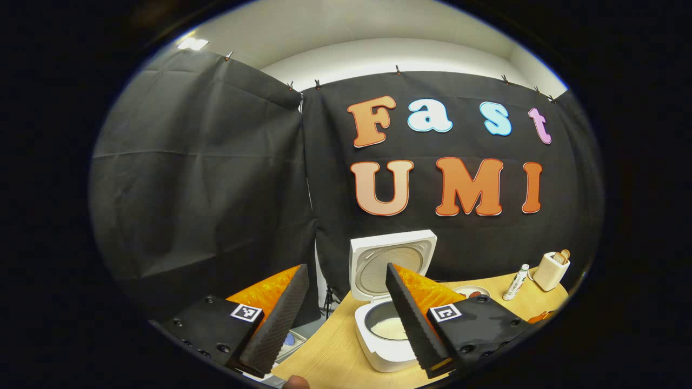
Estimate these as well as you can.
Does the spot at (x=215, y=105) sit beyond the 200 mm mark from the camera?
Yes.

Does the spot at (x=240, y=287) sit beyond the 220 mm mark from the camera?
Yes.

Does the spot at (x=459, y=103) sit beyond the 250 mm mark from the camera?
Yes.

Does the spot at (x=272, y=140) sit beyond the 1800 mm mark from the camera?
No.

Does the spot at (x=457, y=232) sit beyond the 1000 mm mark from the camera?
No.

